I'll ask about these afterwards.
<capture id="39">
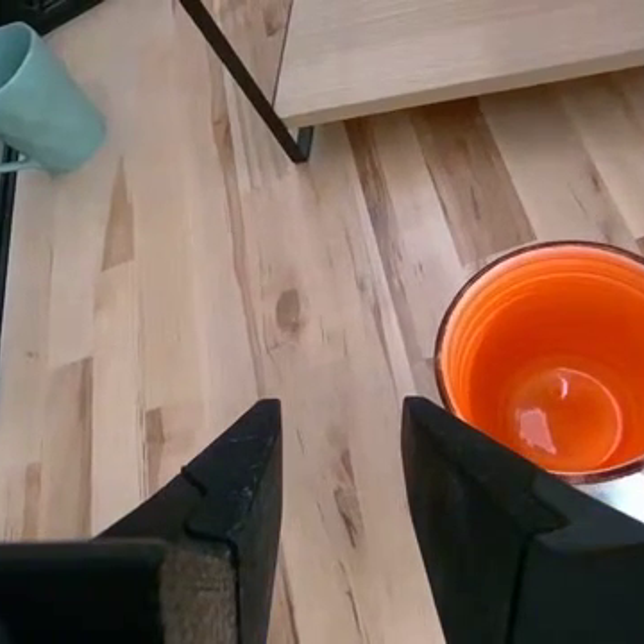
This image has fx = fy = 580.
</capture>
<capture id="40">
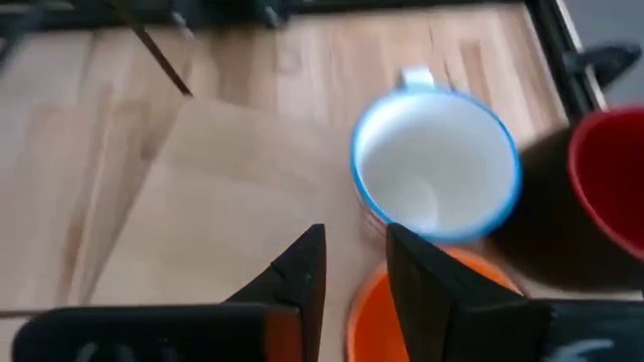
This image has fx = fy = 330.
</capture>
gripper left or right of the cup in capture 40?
left

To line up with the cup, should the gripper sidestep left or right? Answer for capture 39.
left

